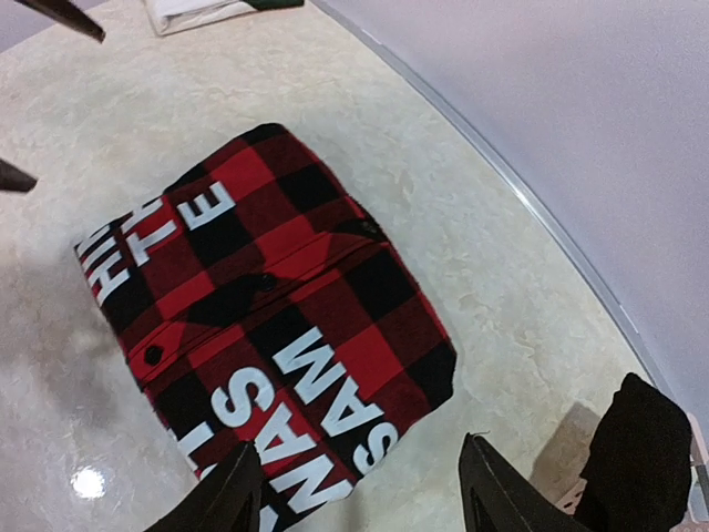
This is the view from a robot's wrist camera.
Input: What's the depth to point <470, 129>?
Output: Around 43.1 cm.
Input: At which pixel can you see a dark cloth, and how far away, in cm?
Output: <648, 467>, 18.2 cm
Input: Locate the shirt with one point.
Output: <265, 331>
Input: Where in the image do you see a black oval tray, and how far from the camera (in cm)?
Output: I don't see a black oval tray.
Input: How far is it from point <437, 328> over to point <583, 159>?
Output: It's about 25.3 cm.
